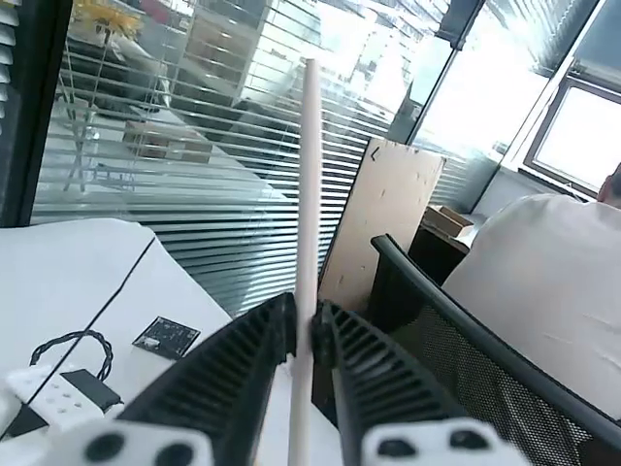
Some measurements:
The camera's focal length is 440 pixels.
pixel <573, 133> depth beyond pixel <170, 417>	177 centimeters
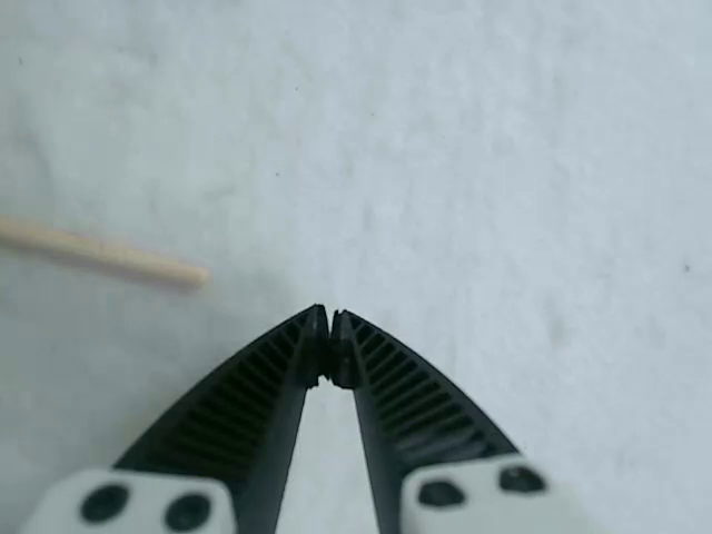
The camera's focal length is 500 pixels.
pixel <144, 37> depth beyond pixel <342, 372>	6 centimeters
